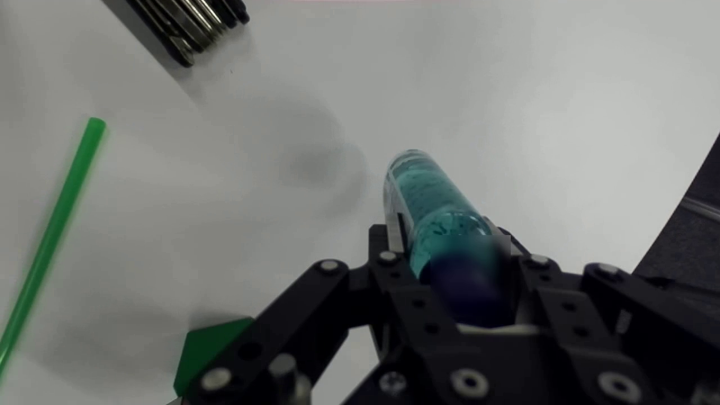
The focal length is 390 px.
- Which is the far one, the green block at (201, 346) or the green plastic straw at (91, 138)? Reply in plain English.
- the green block
